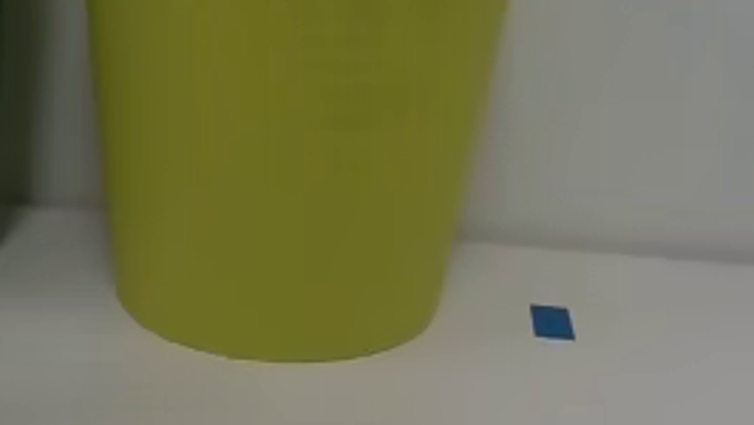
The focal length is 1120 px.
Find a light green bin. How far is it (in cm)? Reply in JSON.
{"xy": [293, 38], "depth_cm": 41.3}
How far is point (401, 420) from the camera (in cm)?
44.9
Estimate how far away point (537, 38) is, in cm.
58.6
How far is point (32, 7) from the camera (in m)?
0.595
